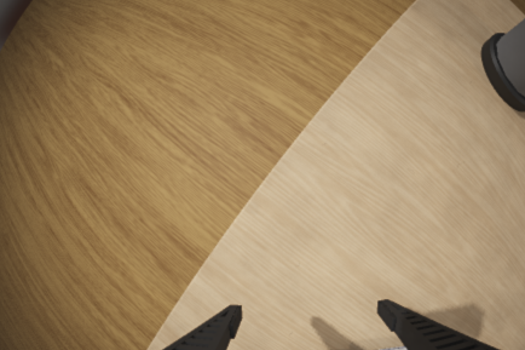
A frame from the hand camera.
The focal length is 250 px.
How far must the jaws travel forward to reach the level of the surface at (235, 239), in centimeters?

approx. 7.2 cm

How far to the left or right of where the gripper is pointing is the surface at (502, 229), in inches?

right: 7.5 in

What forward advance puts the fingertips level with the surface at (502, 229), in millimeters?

approx. 60 mm

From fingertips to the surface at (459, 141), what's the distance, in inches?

approx. 7.3 in

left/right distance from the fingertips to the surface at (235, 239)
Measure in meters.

left: 0.053 m

